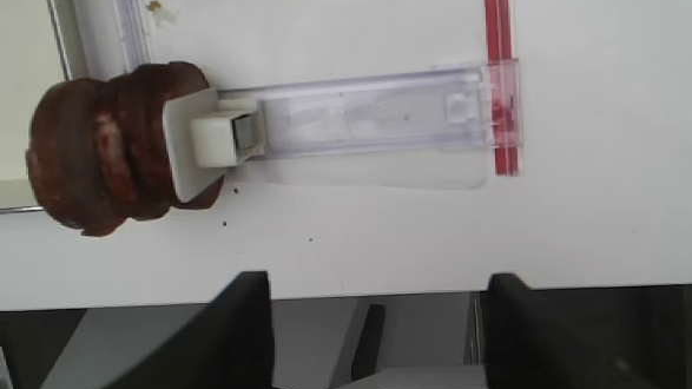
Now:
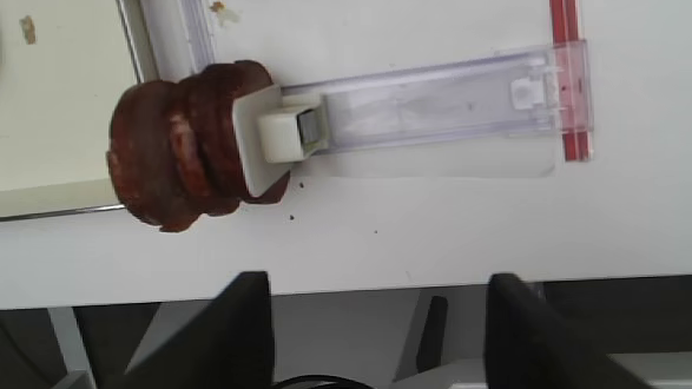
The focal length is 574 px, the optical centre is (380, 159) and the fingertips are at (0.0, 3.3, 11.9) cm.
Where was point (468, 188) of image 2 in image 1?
[403, 198]
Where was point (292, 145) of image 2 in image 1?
[226, 150]
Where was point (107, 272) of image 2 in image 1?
[25, 277]
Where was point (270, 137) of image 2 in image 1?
[203, 141]
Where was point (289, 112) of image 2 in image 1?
[224, 116]
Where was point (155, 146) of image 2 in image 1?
[79, 147]
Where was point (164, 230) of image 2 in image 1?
[86, 234]
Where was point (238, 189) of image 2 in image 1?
[167, 193]
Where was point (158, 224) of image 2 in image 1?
[80, 228]
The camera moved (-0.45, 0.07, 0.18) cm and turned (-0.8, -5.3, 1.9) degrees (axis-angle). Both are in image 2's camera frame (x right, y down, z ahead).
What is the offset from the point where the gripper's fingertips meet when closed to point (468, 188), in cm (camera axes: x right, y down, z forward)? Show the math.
Same point in image 1: (403, 198)
Lens distortion: small
Corrected for the turn = (403, 198) rotated by (0.8, 5.3, -1.9) degrees = (458, 189)
Parallax in x = 458 − 468 = -10 px
Pixels from centre = 458 − 380 = 78 px
Depth = (focal length × move right − pixels from centre × move ahead) ÷ parallax = (574 × (-0.45) − 78 × 0.18) ÷ (-10) = (-258.3 − 14.04) ÷ (-10) = -272.34 ÷ (-10) = 27.2 cm
Right of the camera = (x − centre x) × depth ÷ focal length = (468 − 380) × 27.2 ÷ 574 = 4.2 cm
Down from the camera = (y − centre y) × depth ÷ focal length = (188 − 159) × 27.2 ÷ 574 = 1.4 cm
Offset = (right, down, depth) − fingertips = (4.2, 1.4, 27.2) − (0.0, 3.3, 11.9) = (4.2, -1.9, 15.3) cm
Between the fingers? no
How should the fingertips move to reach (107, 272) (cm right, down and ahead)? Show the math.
Same point in image 1: (25, 277)
Lens distortion: small
Corrected for the turn = (25, 277) rotated by (0.8, 5.3, -1.9) degrees = (99, 273)
Parallax in x = 99 − 107 = -8 px, too small to triangulate
Depth ≈ 31.7 cm
Right of the camera ≈ -14.9 cm
Down from the camera ≈ 6.2 cm
Offset = (right, down, depth) − fingertips = (-14.9, 6.2, 31.7) − (0.0, 3.3, 11.9) = (-14.9, 2.9, 19.8) cm
Between the fingers? no
